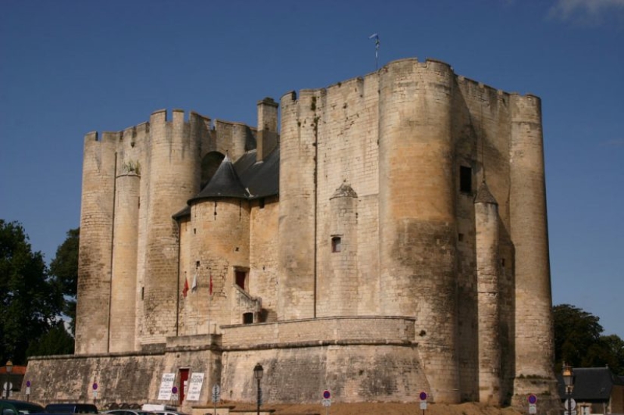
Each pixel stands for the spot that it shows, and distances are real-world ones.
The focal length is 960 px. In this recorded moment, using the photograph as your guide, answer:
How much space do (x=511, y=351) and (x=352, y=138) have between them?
10.7m

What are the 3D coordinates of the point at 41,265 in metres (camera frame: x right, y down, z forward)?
(-17.10, 3.65, 60.78)

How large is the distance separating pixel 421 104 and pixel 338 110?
508 centimetres

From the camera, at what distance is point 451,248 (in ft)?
117

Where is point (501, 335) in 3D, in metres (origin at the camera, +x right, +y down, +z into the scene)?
(7.50, 5.08, 38.16)

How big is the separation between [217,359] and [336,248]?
6440 mm

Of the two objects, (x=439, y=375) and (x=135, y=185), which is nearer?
(x=439, y=375)

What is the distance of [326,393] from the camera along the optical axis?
28.9m

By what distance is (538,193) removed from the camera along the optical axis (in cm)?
4025

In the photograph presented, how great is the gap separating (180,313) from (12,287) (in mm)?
17909

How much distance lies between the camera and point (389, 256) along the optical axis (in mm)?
35406

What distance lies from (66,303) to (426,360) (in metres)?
36.8

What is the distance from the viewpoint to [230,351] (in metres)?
37.9

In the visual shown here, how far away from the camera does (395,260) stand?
35.1m

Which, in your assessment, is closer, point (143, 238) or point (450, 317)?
point (450, 317)

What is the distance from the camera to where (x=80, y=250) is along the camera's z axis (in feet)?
168

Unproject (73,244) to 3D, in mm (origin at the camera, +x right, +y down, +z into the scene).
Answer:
(-16171, 2541, 65312)

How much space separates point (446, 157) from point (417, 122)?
1.71 meters

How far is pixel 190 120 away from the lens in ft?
157

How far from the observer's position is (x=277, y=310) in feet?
133

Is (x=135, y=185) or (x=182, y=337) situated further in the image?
(x=135, y=185)
